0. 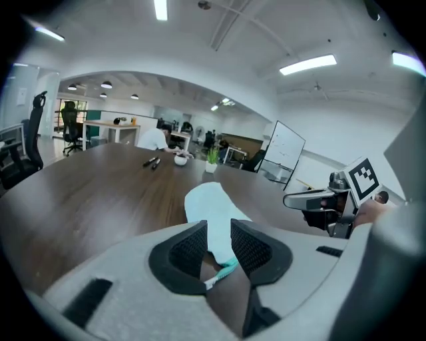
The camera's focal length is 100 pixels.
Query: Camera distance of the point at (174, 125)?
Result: Roughly 366 cm.
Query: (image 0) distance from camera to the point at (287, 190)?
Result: Depth: 253 cm.
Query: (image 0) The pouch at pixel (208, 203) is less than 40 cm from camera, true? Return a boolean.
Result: True
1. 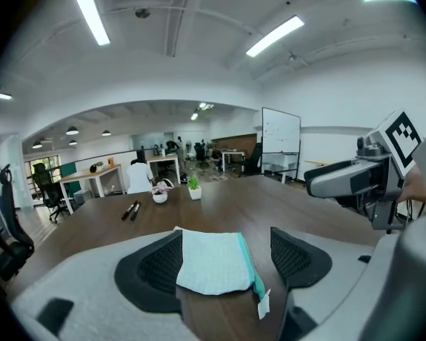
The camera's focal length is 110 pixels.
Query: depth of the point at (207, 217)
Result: The depth is 36 cm.
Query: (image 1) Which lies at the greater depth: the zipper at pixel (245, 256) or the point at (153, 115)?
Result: Probably the point at (153, 115).
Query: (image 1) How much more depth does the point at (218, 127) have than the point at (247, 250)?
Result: By about 531 cm.
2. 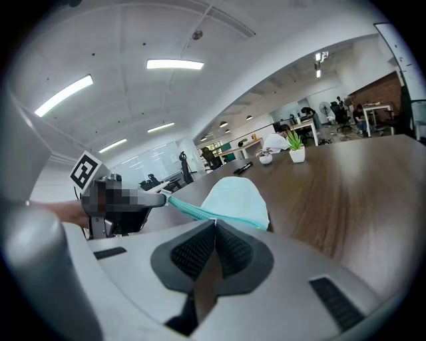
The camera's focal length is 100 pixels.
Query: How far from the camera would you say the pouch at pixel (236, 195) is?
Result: It's 21 cm away.
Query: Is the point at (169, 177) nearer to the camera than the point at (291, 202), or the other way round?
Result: The point at (291, 202), by the look of it.
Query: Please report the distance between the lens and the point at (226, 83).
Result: The point at (226, 83) sits about 253 cm away.
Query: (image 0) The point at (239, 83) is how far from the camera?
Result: It's about 230 cm away.
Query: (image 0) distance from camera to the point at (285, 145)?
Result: It's roughly 203 cm from the lens.
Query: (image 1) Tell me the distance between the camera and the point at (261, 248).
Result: About 21 cm.
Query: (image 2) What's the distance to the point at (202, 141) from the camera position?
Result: Looks like 578 cm.
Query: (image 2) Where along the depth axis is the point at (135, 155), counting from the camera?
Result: Maybe 403 cm.
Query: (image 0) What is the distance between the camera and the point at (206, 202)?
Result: Estimated at 21 cm.
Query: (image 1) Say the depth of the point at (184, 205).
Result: About 45 cm.
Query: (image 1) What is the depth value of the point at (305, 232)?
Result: The point at (305, 232) sits about 23 cm away.
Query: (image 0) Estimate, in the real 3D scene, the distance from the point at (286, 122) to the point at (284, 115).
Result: Around 32 cm.
